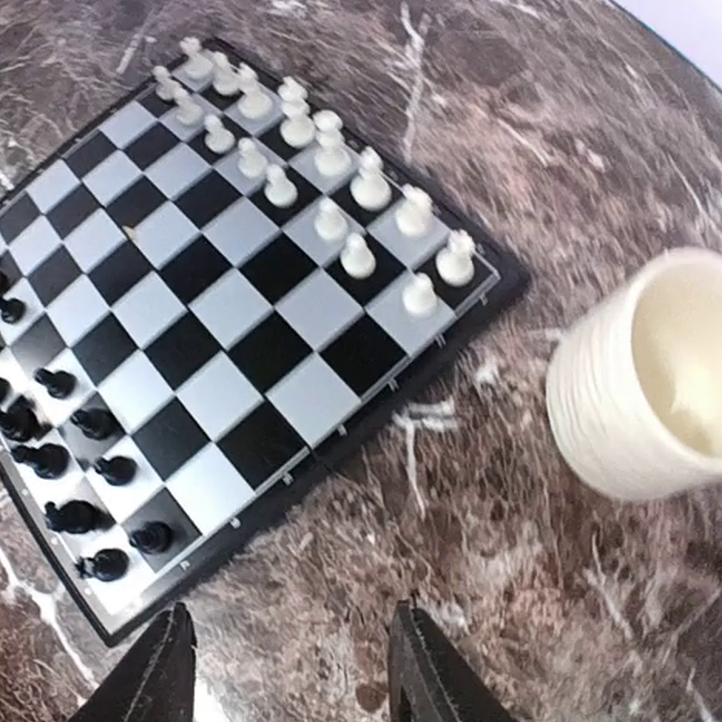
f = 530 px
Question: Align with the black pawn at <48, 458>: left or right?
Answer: left

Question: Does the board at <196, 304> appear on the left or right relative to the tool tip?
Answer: left

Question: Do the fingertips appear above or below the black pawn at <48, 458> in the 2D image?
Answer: below

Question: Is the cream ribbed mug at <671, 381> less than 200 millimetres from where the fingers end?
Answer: no

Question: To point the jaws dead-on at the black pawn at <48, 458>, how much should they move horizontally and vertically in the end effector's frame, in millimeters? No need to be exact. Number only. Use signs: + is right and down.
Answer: (-124, 62)

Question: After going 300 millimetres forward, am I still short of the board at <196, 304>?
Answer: no

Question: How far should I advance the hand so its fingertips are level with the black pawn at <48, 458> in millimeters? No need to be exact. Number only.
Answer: 141

